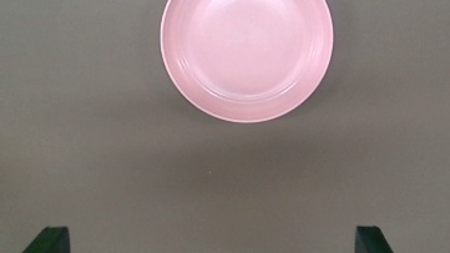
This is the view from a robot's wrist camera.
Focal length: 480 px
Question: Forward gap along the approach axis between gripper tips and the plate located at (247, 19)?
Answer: About 41 cm

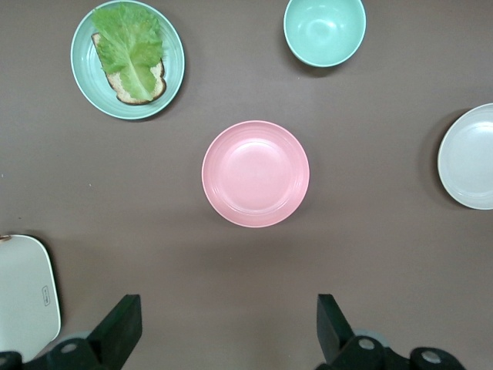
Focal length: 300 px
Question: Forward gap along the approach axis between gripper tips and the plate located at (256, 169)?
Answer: About 41 cm

